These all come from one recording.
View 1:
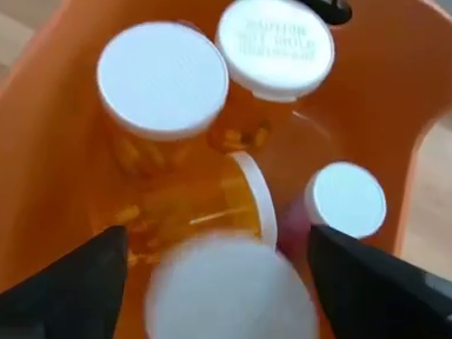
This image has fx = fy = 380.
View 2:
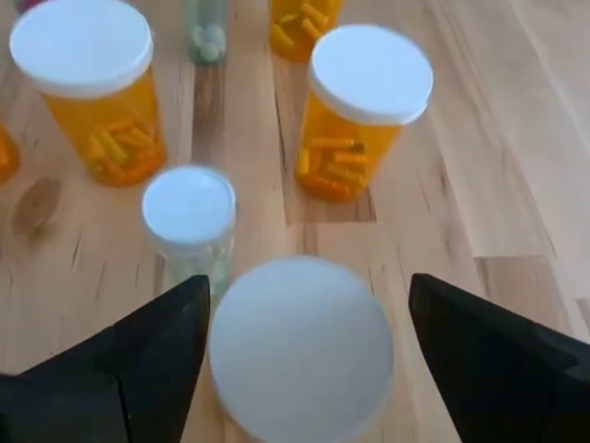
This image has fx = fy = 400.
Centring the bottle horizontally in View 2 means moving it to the right.
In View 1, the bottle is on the right.
